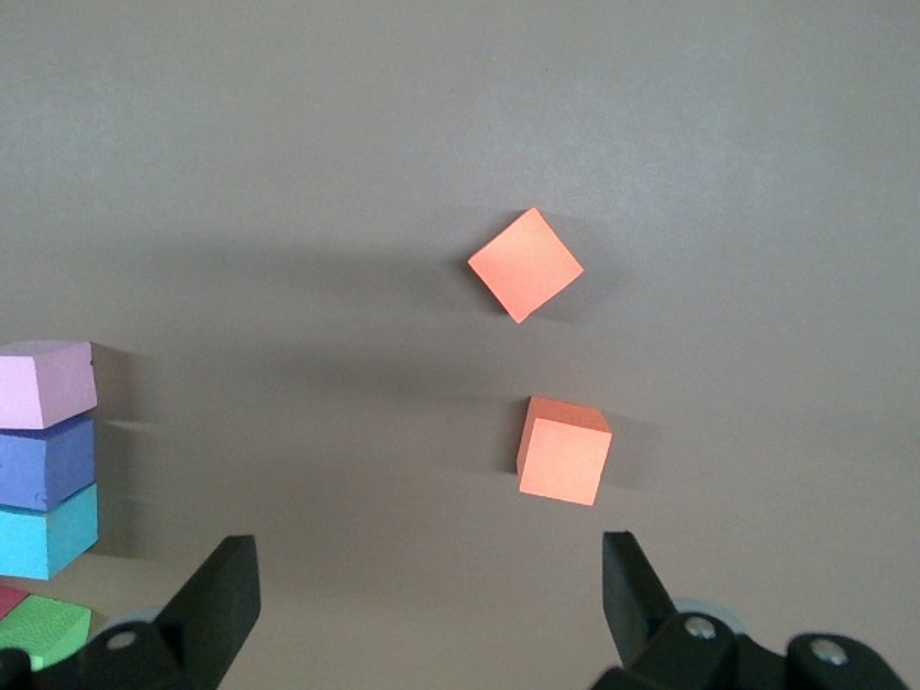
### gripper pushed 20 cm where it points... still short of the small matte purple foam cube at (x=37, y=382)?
Yes.

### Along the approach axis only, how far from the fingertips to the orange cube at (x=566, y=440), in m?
About 0.275 m.

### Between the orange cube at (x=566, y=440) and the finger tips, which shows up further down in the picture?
The finger tips are further down in the picture.

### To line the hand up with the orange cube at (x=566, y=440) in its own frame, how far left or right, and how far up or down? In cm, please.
It's 8.6 cm to the right and 5.8 cm down in the gripper's frame.

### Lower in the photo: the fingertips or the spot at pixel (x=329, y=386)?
The fingertips are lower in the photo.

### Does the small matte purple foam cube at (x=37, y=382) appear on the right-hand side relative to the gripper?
No.

